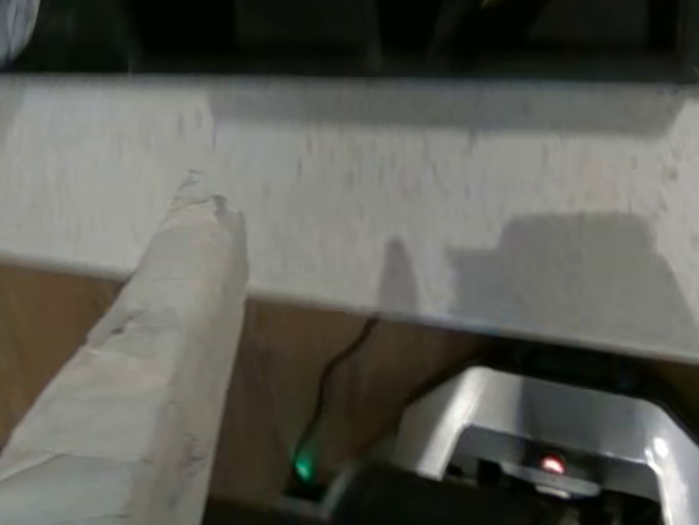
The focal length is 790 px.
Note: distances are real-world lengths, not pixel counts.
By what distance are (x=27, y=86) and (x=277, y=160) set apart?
4.64 inches

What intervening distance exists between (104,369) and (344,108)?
217 millimetres

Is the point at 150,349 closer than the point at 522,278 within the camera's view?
Yes

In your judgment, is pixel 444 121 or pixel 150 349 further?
pixel 444 121

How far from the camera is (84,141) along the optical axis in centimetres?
34.5

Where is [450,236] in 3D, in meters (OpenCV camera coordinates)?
(0.039, -0.010, 0.294)

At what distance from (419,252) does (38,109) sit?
0.18 m

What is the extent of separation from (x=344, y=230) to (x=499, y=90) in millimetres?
85

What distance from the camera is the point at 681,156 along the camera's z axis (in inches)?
9.65

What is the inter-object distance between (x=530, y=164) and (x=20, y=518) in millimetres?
223

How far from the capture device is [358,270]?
0.32 m

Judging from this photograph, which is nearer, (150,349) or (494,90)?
(150,349)

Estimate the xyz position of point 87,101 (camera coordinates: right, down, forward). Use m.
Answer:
(-0.107, -0.066, 0.338)

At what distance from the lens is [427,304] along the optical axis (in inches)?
12.16

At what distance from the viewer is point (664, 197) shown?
0.25 meters

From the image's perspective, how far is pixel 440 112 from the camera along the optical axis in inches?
11.02

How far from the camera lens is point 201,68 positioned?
25.6cm

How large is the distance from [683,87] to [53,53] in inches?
9.52

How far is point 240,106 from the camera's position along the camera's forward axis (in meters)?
0.32

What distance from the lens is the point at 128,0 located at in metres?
0.25

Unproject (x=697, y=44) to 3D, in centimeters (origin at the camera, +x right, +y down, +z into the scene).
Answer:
(8.4, -5.3, 18.4)
